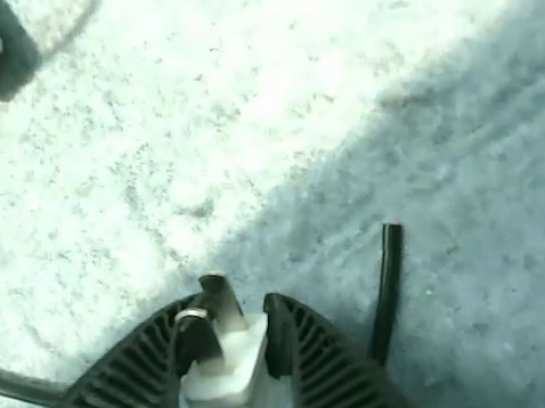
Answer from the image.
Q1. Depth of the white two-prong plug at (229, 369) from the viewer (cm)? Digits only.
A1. 10.5

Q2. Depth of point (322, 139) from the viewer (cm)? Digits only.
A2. 13.9

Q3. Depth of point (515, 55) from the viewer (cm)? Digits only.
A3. 12.4

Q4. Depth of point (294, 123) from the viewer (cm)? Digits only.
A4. 14.1

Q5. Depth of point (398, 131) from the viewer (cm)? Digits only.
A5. 13.3

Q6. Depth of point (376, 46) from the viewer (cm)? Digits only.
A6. 13.3

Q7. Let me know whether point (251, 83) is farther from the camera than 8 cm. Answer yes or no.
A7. Yes.

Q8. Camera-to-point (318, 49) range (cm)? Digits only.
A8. 13.7

